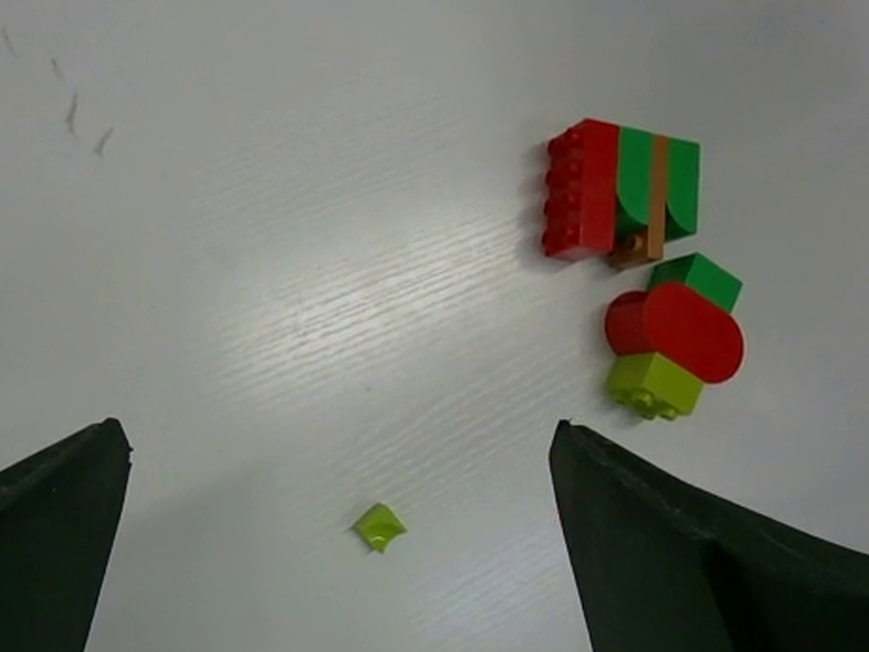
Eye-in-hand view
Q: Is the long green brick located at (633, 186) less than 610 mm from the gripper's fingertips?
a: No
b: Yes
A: b
